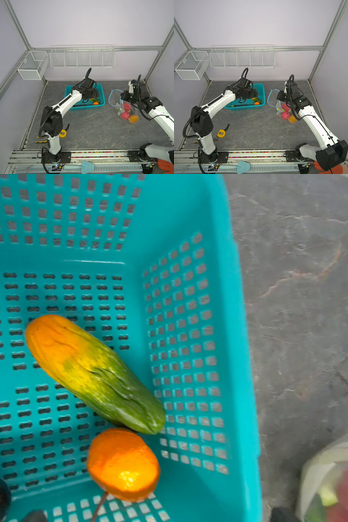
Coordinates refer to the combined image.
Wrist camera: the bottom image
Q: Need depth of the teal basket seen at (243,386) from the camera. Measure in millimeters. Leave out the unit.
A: 183
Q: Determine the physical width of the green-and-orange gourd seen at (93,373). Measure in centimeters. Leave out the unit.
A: 4
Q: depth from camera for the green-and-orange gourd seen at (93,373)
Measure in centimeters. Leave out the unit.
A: 20
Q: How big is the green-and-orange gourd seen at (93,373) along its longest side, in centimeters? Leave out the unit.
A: 13
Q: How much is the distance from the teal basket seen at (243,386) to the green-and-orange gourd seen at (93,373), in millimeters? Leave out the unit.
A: 108
